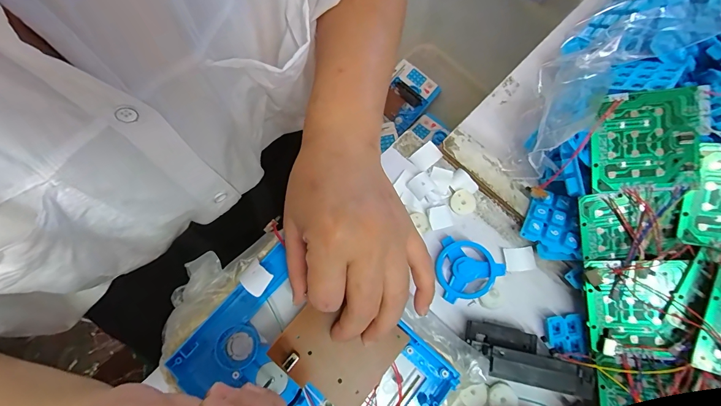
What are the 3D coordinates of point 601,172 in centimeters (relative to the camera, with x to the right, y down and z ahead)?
(18.2, -2.3, 26.0)

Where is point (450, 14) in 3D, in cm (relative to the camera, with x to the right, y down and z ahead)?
(29.9, -62.4, 114.4)

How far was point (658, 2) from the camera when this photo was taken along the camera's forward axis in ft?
0.97

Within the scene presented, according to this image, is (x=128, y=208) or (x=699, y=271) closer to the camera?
(x=128, y=208)

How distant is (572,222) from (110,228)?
35.1 cm

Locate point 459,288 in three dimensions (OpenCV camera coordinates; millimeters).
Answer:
(84, 72, 293)

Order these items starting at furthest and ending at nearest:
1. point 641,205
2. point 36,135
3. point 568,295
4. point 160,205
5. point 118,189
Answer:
point 568,295, point 641,205, point 160,205, point 118,189, point 36,135

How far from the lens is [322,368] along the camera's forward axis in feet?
0.80

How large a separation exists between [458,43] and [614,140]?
3.380 feet

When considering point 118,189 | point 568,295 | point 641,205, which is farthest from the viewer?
point 568,295

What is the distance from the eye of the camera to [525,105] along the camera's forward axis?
1.119ft

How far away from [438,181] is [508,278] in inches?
4.20

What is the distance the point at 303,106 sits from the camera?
1.113 ft

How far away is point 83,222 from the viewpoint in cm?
21.5

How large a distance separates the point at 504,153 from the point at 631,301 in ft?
0.51

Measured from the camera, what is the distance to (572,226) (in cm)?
28.9

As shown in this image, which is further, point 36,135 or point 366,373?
point 366,373

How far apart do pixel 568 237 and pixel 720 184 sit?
0.10 metres

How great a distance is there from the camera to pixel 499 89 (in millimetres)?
351

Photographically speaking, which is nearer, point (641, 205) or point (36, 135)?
point (36, 135)

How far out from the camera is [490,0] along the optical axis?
107.9 cm

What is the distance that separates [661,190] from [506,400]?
196mm

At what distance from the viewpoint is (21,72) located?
16.2 centimetres
